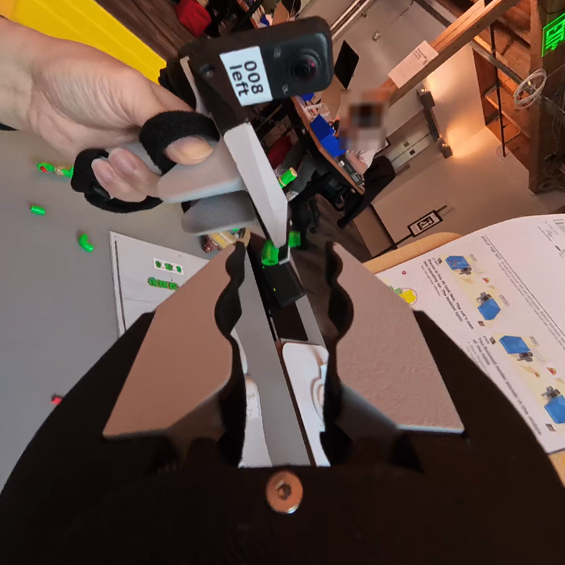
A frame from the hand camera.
Is point (x=564, y=439) out past 20 centimetres from the camera? True or false? -> true
Judging from the image, how far is point (x=545, y=9) from point (x=564, y=439)? -> Close to 436.7 centimetres.
What depth does the camera see point (x=438, y=52) at? -> It's 296.5 centimetres away.
what depth is point (x=545, y=9) at -> Point (x=545, y=9) sits about 286.7 centimetres away.
